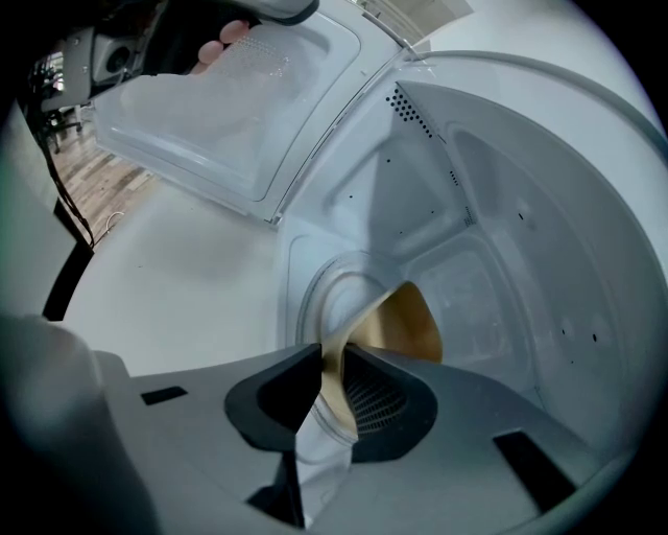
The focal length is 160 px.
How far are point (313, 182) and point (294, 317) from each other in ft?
0.459

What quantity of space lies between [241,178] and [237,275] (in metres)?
0.113

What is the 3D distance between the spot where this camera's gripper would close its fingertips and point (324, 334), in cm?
5.4

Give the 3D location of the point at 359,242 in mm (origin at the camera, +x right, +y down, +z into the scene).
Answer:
(44, -37, 252)

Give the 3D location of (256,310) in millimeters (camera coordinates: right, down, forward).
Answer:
(-86, 51, 162)

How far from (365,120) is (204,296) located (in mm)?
223

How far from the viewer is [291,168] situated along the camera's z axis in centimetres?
14.5

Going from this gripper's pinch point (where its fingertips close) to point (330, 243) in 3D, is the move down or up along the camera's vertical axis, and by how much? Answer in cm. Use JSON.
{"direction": "up", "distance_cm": 8.3}

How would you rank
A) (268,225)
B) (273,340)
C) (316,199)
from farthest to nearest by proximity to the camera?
(268,225) > (316,199) > (273,340)

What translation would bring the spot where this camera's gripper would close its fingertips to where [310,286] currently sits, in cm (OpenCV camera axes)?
(-1.8, -3.0, 6.4)

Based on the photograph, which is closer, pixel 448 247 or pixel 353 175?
pixel 353 175

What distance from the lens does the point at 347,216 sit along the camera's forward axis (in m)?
0.221

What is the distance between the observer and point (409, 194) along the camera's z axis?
0.198m

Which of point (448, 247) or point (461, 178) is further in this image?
point (448, 247)

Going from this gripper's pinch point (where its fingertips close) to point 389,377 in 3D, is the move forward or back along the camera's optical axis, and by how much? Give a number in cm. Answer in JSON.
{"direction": "back", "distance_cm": 4.6}

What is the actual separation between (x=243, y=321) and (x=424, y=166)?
0.265 meters

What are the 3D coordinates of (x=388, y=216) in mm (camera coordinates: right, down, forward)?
(89, -78, 235)

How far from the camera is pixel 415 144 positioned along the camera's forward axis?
0.394 feet

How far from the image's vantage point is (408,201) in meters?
0.208

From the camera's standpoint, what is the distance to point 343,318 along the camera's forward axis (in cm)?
18.6

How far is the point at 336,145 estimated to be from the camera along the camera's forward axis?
0.402 feet

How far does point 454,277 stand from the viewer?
9.28 inches

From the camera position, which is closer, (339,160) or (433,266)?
(339,160)

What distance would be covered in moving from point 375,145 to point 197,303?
232mm

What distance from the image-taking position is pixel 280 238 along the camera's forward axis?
18.4 centimetres

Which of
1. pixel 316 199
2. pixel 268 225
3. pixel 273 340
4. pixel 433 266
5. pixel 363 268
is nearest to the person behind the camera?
pixel 273 340

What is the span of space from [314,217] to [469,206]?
22.7cm
